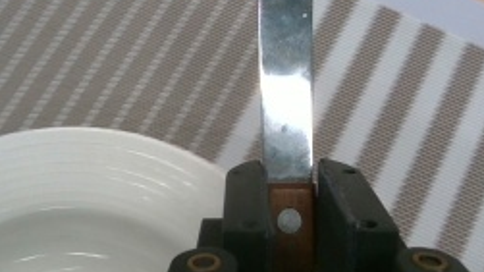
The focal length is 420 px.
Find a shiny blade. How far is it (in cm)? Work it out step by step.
Pixel: (284, 0)
Endpoints: (261, 61), (311, 61)
Apparent size = 311 - 261 = 50 px
Actual size ≈ 1.1 cm
Depth = focal length × actual size / apparent size = 420 × 1.1 / 50 = 9.2 cm
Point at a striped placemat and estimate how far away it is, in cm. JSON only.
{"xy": [103, 41], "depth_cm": 20.7}
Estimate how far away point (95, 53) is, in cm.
20.5
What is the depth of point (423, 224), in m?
0.179
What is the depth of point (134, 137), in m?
0.156
